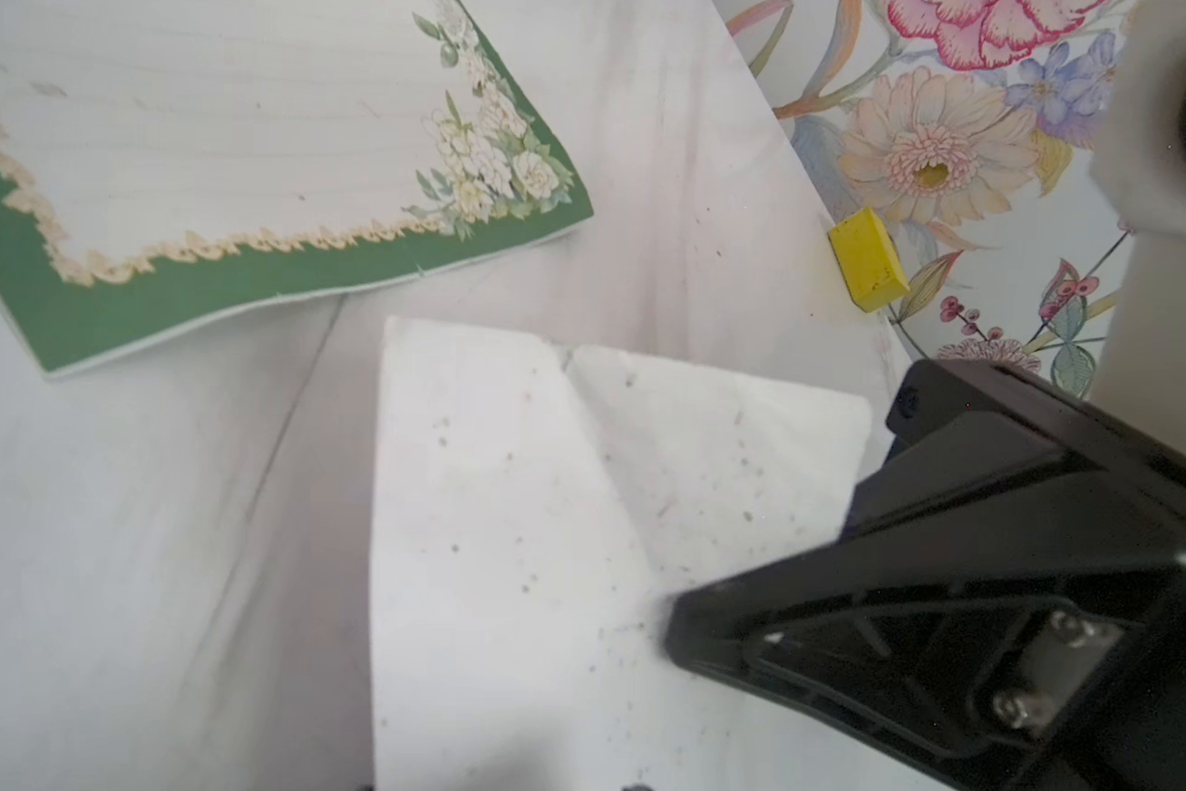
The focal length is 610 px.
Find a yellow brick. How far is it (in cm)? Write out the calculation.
Location: (861, 242)
Edges: (849, 217), (886, 303)
Apparent span = sqrt((886 - 849)**2 + (303 - 217)**2) = 94 px
Actual span ~ 6.5 cm
Depth = focal length * actual span / apparent span = 610 * 6.5 / 94 = 42.2 cm
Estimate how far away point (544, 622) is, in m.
0.114
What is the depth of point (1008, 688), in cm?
11.3
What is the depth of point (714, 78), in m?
0.397
